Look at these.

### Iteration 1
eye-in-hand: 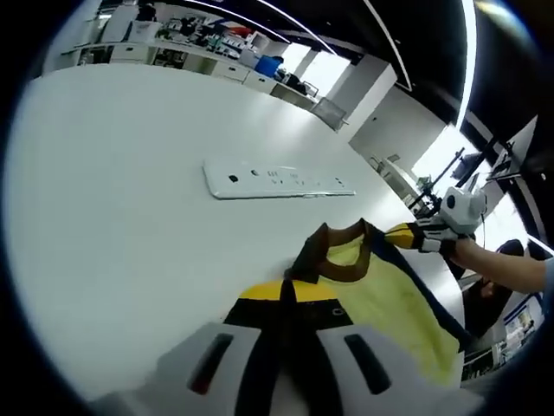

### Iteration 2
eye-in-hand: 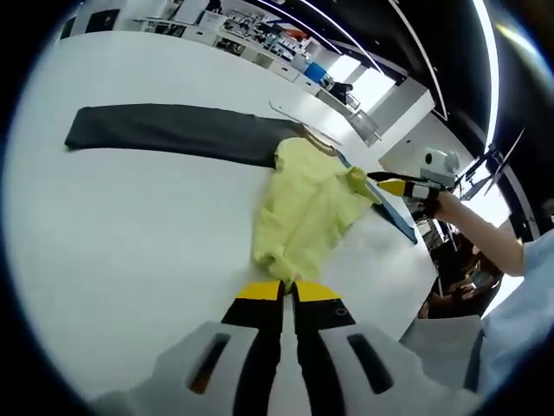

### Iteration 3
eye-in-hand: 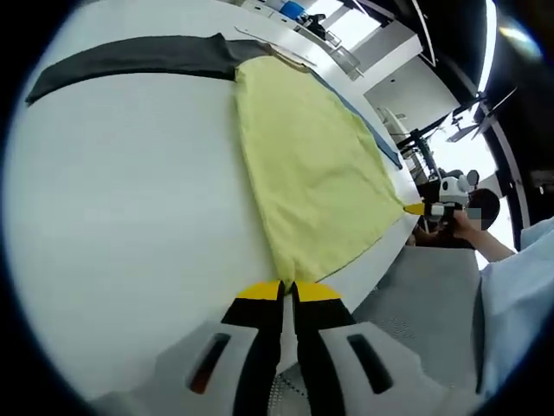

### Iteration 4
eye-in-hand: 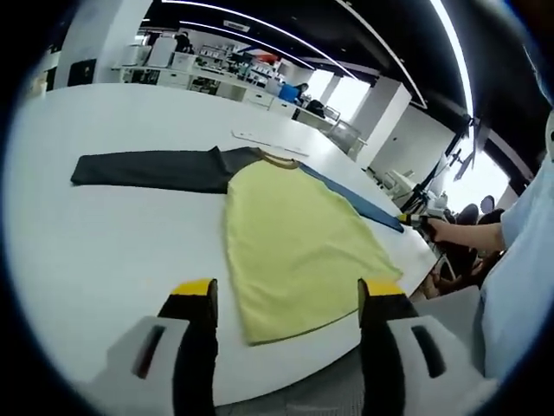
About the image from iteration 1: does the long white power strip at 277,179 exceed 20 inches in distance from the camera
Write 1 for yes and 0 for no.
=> 0
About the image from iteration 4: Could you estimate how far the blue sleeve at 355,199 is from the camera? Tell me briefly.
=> Approximately 21.3 inches.
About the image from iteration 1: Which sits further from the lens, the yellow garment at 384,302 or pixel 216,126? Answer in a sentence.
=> Pixel 216,126 is deeper.
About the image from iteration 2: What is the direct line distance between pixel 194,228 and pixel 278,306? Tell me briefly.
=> Just about 4.0 inches.
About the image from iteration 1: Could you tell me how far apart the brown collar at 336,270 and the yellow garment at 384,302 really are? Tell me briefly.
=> About 3.3 inches apart.
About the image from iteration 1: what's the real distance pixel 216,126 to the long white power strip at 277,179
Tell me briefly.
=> Around 5.4 inches, point to point.
